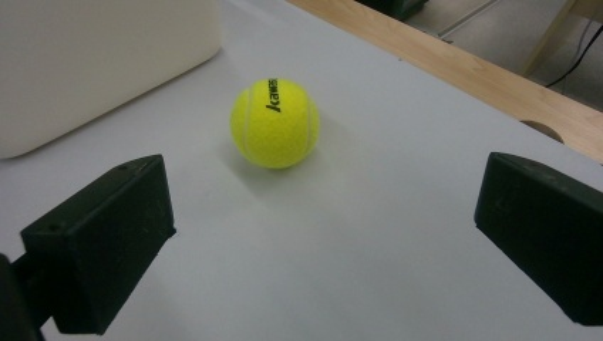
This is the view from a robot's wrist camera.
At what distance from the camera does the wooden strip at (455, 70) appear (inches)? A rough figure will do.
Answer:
14 inches or so.
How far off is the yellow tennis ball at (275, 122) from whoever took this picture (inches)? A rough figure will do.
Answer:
About 8 inches.
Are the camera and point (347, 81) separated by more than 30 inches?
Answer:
No
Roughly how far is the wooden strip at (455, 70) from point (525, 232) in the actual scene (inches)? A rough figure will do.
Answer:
About 13 inches, straight-line.
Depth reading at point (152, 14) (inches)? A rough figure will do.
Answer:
About 10 inches from the camera.
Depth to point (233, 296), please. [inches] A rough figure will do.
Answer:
Maybe 8 inches.
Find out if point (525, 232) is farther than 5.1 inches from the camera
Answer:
No
